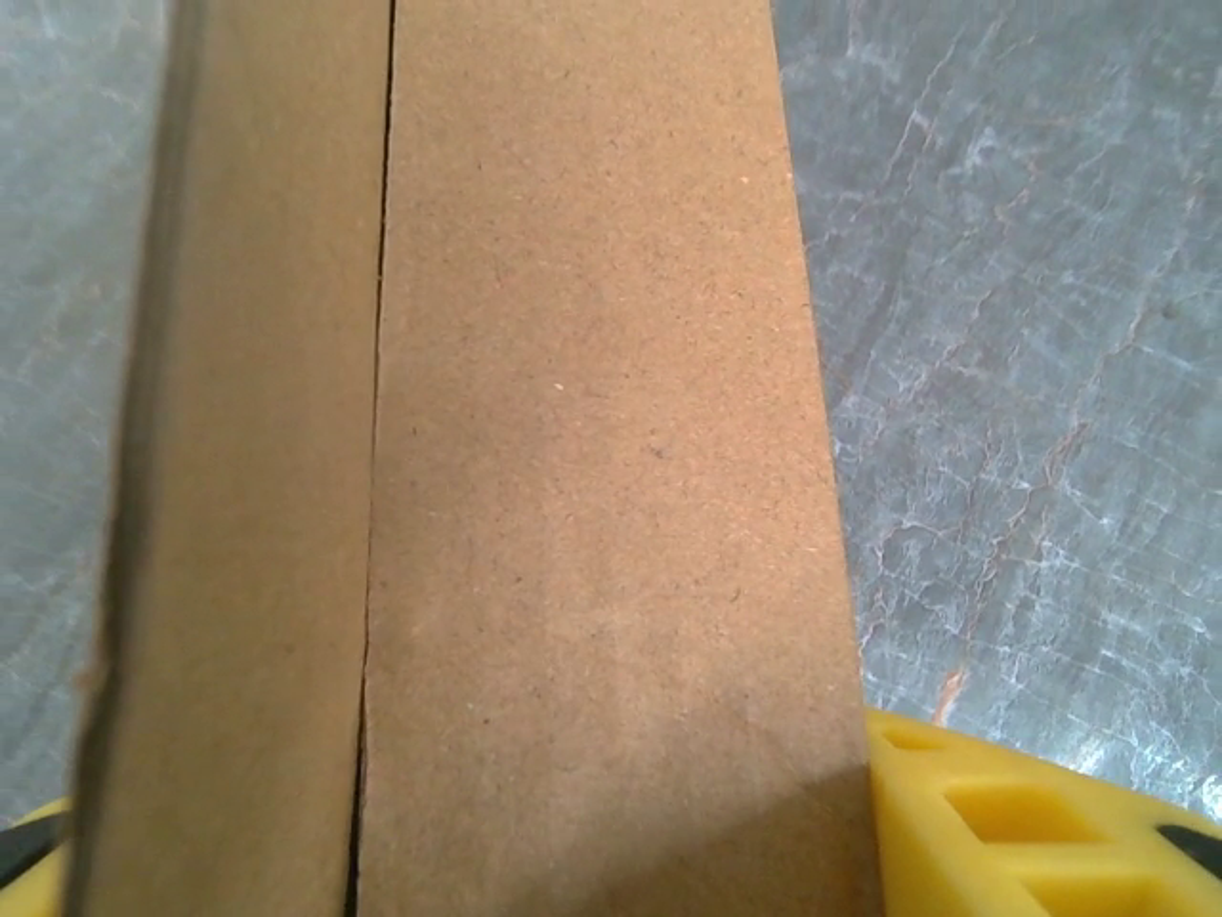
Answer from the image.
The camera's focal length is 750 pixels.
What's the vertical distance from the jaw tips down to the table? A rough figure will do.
The drop is 0.17 meters.
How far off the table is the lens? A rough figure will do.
The camera is at 0.27 meters.
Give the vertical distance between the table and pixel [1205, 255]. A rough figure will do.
Its height is 0.00 meters.
